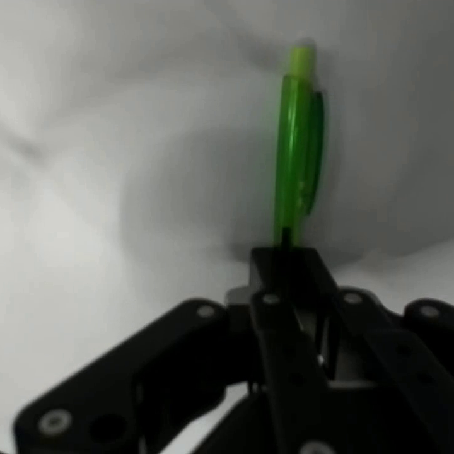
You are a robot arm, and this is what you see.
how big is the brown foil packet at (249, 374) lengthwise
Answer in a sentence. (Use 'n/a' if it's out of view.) n/a
Point to the green pen. (Use 'n/a' if it's out of view.) (296, 151)
